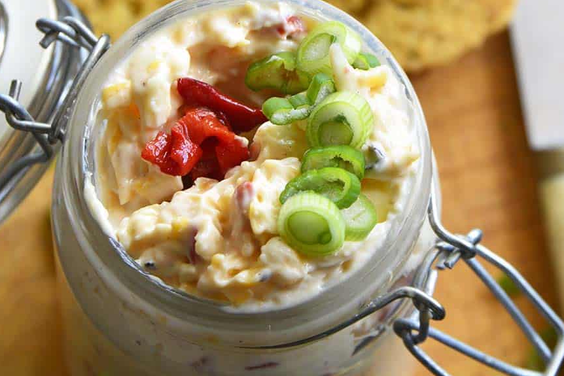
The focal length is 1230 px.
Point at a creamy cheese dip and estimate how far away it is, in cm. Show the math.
Pixel: (250, 191)
Edge pixels: (97, 118), (391, 217)
Size in pixels = sqrt((391 - 97)^2 + (217 - 118)^2) = 310 px
True size ≈ 7.5 cm
Distance from the camera = focal length * true size / size in pixels = 1230 * 7.5 / 310 = 29.8 cm
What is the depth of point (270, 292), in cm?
28.5
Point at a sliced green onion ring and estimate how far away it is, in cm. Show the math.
Pixel: (326, 186)
Edge pixels: (285, 185), (361, 186)
Size in pixels = sqrt((361 - 285)^2 + (186 - 185)^2) = 76 px
True size ≈ 1.7 cm
Distance from the camera = focal length * true size / size in pixels = 1230 * 1.7 / 76 = 27.5 cm
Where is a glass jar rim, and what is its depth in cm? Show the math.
Pixel: (199, 305)
Edge pixels: (76, 104), (400, 265)
Size in pixels = sqrt((400 - 76)^2 + (265 - 104)^2) = 362 px
True size ≈ 8.9 cm
Distance from the camera = focal length * true size / size in pixels = 1230 * 8.9 / 362 = 30.2 cm
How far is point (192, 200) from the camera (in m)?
0.288
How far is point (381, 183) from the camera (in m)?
0.301
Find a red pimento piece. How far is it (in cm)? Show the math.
Pixel: (196, 147)
Edge pixels: (142, 151), (245, 146)
Size in pixels = sqrt((245 - 142)^2 + (151 - 146)^2) = 103 px
True size ≈ 2.5 cm
Distance from the camera = focal length * true size / size in pixels = 1230 * 2.5 / 103 = 29.9 cm
